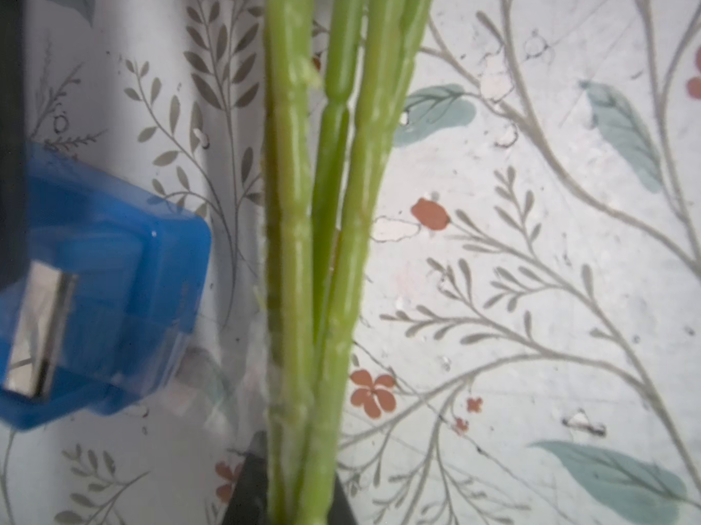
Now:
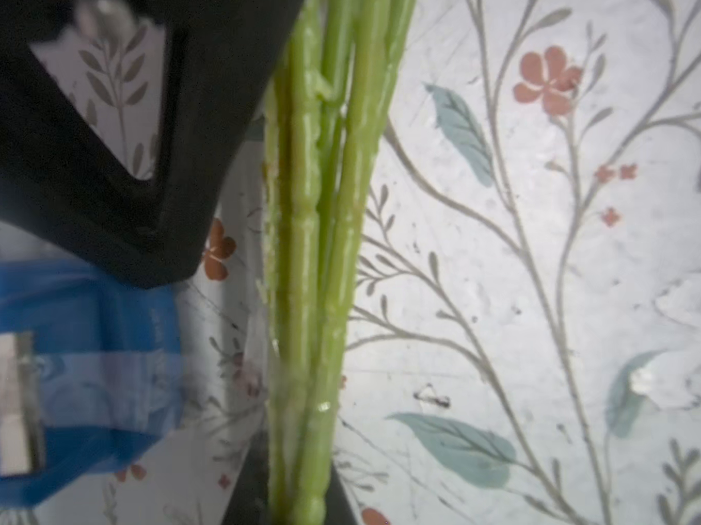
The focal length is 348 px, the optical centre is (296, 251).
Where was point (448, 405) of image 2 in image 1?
[603, 433]
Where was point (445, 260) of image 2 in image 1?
[601, 274]
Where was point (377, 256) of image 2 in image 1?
[520, 268]
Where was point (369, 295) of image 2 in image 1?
[510, 311]
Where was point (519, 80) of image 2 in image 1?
[694, 73]
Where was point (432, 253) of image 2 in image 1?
[586, 266]
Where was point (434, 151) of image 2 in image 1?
[589, 154]
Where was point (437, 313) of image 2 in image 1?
[591, 332]
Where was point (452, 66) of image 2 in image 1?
[612, 60]
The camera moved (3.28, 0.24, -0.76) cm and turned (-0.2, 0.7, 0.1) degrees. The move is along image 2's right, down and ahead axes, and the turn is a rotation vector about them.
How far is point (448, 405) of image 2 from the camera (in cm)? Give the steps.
Match in image 1: (603, 433)
Lens distortion: small, but non-square pixels can throw off triangulation
Depth by eye ≈ 9.2 cm
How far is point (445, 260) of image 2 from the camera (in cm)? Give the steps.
Match in image 1: (601, 274)
Lens distortion: small
Corrected for the turn = (601, 274) rotated by (0.2, -0.7, -0.1) degrees = (594, 272)
Shift in x = 594 − 445 = 149 px
Pixels from centre = 594 − 296 = 298 px
Depth = (focal length × move right − pixels from centre × move ahead) ÷ shift = (348 × 3.28 − 298 × (-0.76)) ÷ 149 = (1141.44 − (-226.48)) ÷ 149 = 1367.92 ÷ 149 = 9.2 cm
